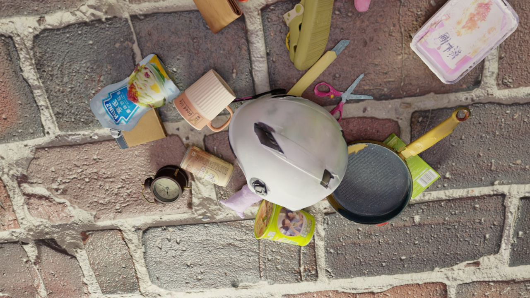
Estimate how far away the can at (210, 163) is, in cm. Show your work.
Opposite edges: (184, 155), (230, 178)
True size across the line of sight ≈ 12.0 cm
Size in pixels = √((230 - 184)² + (178 - 155)²) = 51 px
Focal length ≈ 380 px
Distance from the camera = focal length × true size / size in pixels = 380 × 12.0 / 51 = 89.4 cm
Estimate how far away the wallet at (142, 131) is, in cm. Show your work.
Opposite edges: (117, 143), (161, 121)
True size across the line of sight ≈ 11.3 cm
Size in pixels = √((161 - 117)² + (143 - 121)²) = 49 px
Distance from the camera = focal length × true size / size in pixels = 380 × 11.3 / 49 = 87.6 cm
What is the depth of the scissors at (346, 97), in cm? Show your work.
Opposite edges: (313, 89), (372, 98)
True size across the line of sight ≈ 13.1 cm
Size in pixels = √((372 - 313)² + (98 - 89)²) = 60 px
Distance from the camera = focal length × true size / size in pixels = 380 × 13.1 / 60 = 83.0 cm
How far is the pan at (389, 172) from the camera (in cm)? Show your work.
Opposite edges: (458, 107), (376, 224)
True size across the line of sight ≈ 30.7 cm
Size in pixels = √((458 - 376)² + (224 - 107)²) = 143 px
Distance from the camera = focal length × true size / size in pixels = 380 × 30.7 / 143 = 81.6 cm
